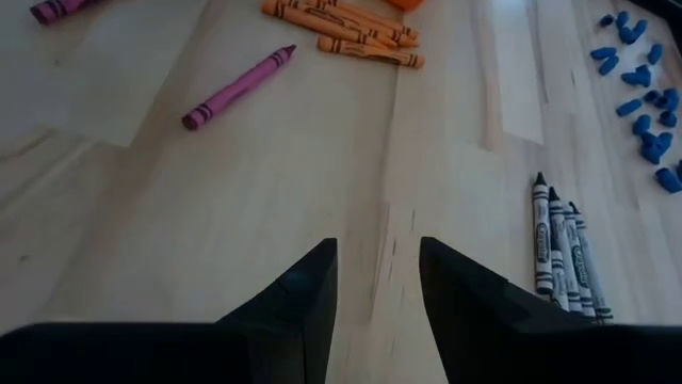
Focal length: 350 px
Operator: Is the orange crayon at column 323, row 28 located left of the jaws in this frame?
Robot: yes
Operator: Relative to the grey crayon at column 540, row 190, is the gripper on the left side?
Robot: yes
Operator: To bring the orange crayon at column 323, row 28 over to the grey crayon at column 540, row 190, does the robot need to move it down or up in the image?
Robot: down
Operator: Hey, if I nudge the gripper 30 cm forward, are the fingertips going to end up past the orange crayon at column 323, row 28?
Robot: yes
